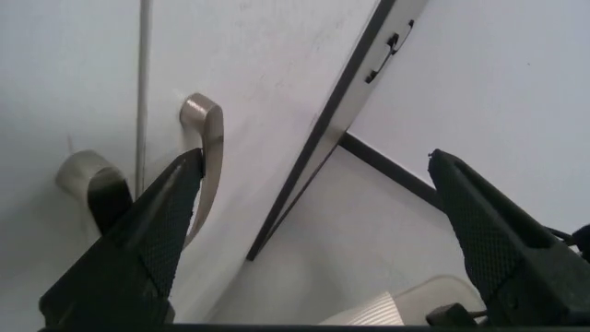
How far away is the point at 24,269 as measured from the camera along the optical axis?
3.37 inches

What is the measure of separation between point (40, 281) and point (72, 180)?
0.123ft

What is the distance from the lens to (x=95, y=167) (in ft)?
0.285

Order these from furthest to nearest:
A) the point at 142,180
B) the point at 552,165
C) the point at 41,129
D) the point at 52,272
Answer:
the point at 552,165 > the point at 142,180 > the point at 52,272 > the point at 41,129

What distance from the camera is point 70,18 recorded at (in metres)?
0.074

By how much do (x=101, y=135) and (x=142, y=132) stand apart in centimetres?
1.8

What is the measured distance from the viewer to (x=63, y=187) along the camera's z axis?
0.282ft

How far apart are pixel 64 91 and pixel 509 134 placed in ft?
4.049

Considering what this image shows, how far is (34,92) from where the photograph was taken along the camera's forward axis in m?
0.071

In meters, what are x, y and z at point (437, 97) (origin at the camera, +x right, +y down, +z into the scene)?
(0.517, -0.258, 1.059)

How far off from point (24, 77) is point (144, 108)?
39mm

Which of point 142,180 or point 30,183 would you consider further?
point 142,180

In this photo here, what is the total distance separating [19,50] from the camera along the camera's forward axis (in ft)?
0.216

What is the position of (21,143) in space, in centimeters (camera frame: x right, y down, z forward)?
(-6.6, -0.6, 7.2)

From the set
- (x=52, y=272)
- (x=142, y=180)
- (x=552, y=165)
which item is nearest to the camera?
(x=52, y=272)

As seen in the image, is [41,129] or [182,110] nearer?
[41,129]

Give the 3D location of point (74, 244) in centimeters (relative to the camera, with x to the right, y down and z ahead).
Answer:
(-7.5, 2.6, 10.1)

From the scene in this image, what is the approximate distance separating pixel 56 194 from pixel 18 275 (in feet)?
0.082

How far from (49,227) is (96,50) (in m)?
0.054

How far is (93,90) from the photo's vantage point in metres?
0.085

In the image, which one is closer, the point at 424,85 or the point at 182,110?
the point at 182,110

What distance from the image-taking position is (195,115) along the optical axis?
0.126m

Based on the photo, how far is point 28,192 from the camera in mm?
77
